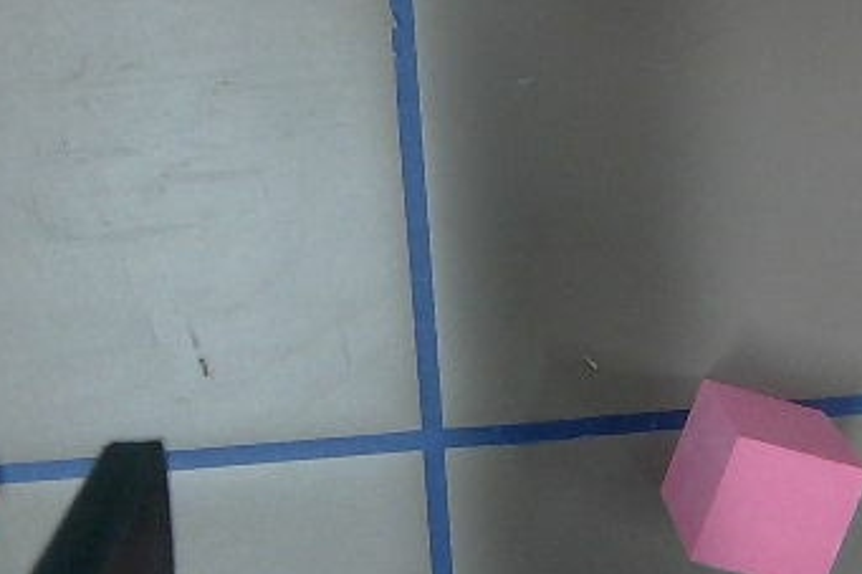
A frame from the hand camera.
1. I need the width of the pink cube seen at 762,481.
Around 3.1 in, I'd say.
